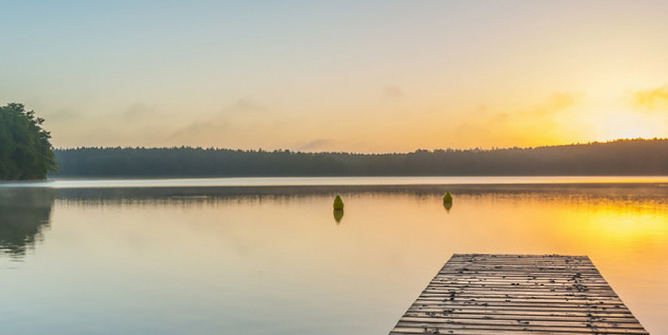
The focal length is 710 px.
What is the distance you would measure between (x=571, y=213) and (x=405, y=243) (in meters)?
18.6

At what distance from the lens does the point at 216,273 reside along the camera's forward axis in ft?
57.2

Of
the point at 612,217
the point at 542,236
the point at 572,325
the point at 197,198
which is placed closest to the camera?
the point at 572,325

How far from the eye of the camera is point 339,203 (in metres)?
40.4

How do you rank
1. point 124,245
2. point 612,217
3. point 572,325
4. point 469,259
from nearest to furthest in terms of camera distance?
point 572,325 → point 469,259 → point 124,245 → point 612,217

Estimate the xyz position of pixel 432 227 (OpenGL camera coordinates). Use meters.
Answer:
(4.35, -2.65, -31.34)

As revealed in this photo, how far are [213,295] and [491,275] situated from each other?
18.6ft

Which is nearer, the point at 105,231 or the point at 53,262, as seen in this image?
the point at 53,262

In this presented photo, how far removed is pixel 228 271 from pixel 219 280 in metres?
1.47

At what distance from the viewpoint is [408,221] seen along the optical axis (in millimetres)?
34570

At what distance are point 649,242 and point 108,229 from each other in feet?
68.4

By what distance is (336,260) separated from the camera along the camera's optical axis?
2026 centimetres

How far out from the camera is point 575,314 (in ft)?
33.5

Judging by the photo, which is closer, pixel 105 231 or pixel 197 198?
pixel 105 231

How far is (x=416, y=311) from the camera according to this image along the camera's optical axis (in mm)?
10474

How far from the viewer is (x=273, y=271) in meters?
17.9

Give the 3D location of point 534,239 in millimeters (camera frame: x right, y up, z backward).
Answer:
(7508, -2705, -26703)

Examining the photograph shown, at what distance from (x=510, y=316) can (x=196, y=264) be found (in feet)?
36.1

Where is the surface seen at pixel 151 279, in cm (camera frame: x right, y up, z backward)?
(-428, -262, -1639)

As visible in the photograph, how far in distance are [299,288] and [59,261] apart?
7.98 metres

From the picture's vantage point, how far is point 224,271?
58.3 ft

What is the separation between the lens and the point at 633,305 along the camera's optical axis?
1355 cm

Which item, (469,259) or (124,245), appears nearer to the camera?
(469,259)
